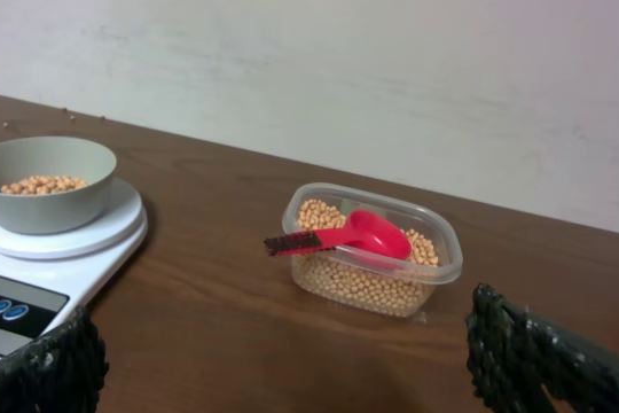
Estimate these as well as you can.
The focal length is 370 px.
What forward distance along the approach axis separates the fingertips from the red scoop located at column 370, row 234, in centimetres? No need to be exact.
21 cm
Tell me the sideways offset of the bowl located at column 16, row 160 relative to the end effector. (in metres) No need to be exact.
0.25 m to the left
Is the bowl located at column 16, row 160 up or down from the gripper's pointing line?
down
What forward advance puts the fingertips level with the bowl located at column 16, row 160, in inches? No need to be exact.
11 in
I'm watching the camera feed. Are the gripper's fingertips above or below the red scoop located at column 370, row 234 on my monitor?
below
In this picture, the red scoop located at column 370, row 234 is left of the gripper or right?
right
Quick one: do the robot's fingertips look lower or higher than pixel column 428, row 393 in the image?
higher
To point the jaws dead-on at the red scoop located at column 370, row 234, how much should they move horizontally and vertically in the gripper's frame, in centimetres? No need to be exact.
8 cm to the right / 9 cm down
